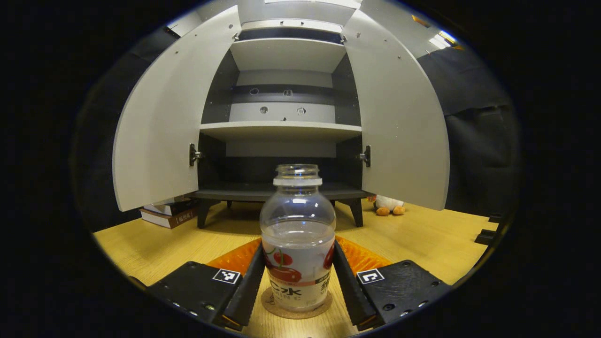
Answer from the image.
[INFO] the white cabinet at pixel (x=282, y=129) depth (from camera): 15 inches
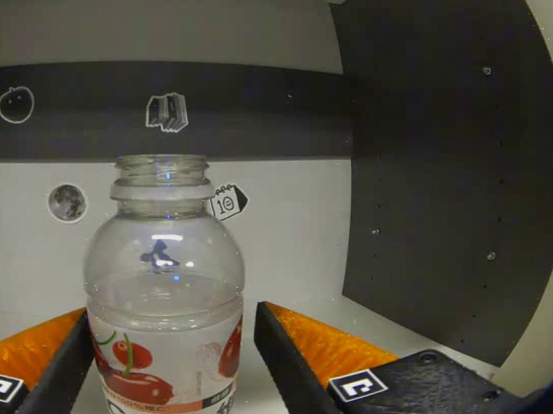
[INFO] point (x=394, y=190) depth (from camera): 13 inches
